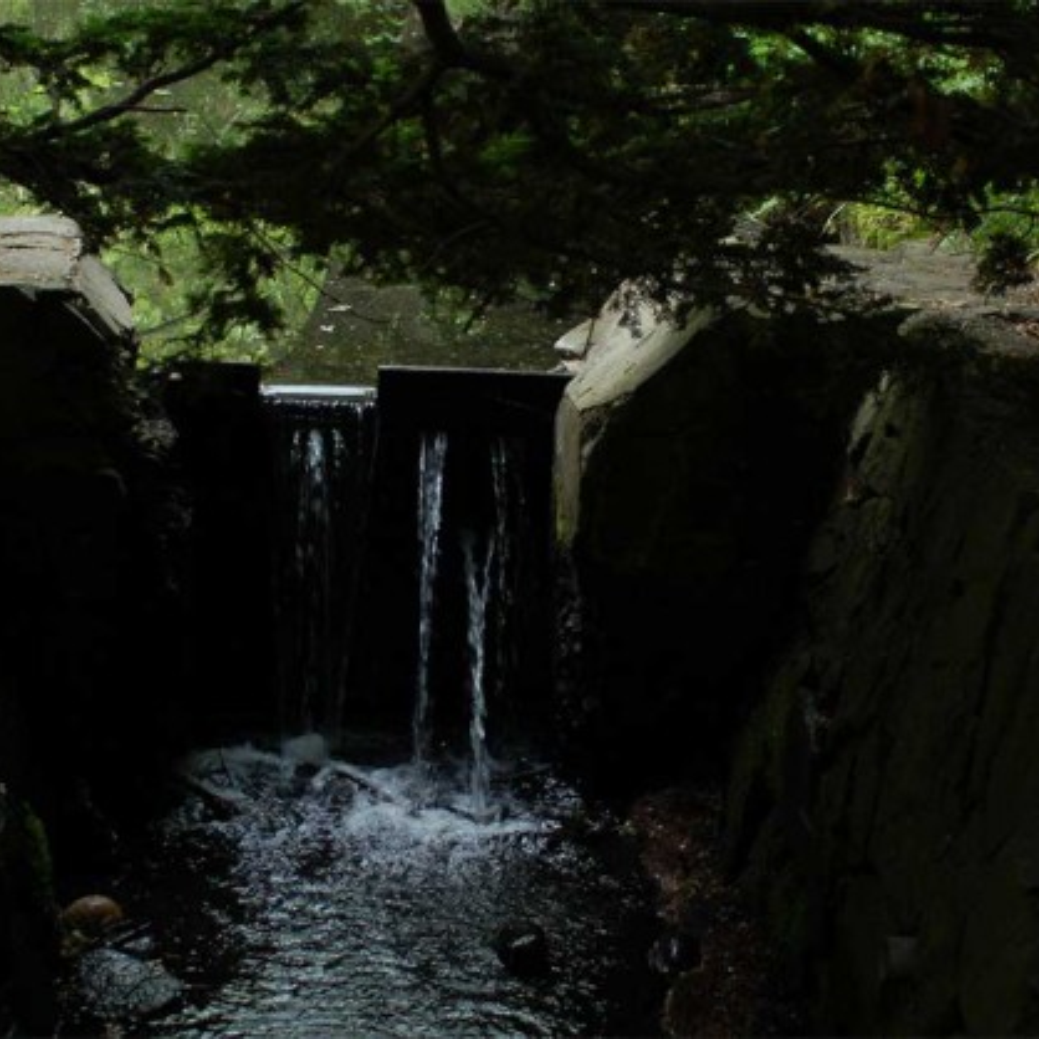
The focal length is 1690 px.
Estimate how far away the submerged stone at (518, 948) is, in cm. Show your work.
Opposite edges: (522, 919), (522, 978)
Physical size ≈ 23.4 cm
Size in pixels = 978 − 919 = 59 px
Distance = focal length × physical size / size in pixels = 1690 × 23.4 / 59 = 670.3 cm
